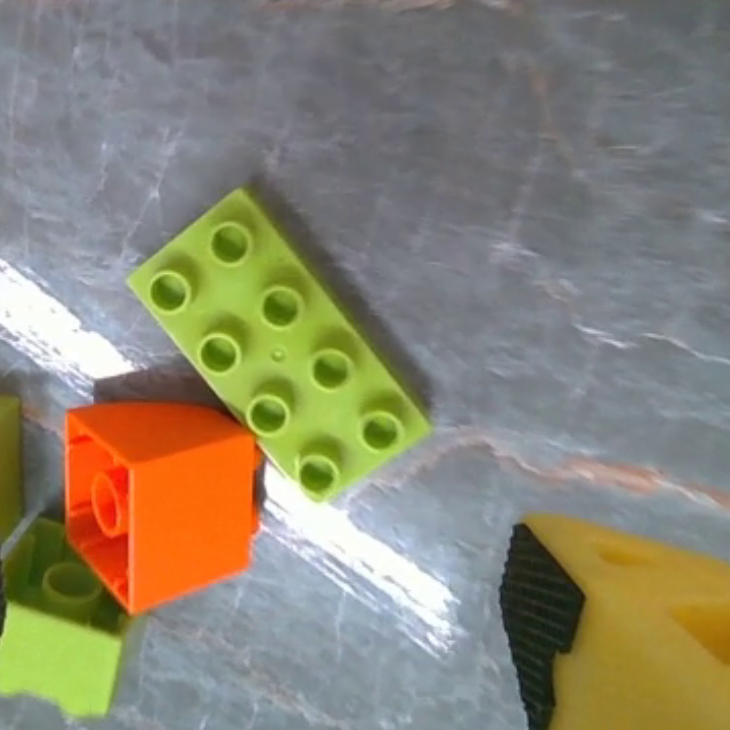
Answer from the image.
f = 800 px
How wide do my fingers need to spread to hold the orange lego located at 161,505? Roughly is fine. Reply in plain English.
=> I'd estimate 4 cm.
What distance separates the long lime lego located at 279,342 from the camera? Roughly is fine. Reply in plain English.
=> It's roughly 16 cm from the lens.
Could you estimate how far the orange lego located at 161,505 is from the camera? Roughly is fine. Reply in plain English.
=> Close to 15 cm.
